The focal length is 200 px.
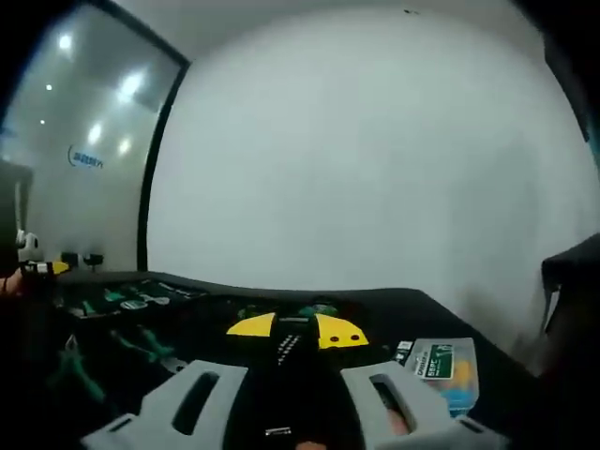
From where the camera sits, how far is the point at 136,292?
30.3 cm

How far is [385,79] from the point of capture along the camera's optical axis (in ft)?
1.888

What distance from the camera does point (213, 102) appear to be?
33.01 inches

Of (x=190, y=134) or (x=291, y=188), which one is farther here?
(x=190, y=134)

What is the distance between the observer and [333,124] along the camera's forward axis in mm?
628

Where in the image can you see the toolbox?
[446, 371]

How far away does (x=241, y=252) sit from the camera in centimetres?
69.0

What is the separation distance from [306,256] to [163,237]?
74.2 centimetres

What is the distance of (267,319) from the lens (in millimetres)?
99

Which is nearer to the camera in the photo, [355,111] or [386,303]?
[386,303]

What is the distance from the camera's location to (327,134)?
0.632m

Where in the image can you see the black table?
[374,305]

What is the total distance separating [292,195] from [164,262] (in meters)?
0.740

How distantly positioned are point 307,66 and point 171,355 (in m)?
1.031

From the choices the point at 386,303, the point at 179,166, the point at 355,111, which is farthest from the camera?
the point at 179,166

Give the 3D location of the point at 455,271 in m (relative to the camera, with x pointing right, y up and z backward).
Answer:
(0.493, -0.147, -0.466)

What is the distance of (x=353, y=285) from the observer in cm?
56.6

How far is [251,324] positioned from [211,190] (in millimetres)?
774

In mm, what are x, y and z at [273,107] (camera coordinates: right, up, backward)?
(-103, 485, -713)
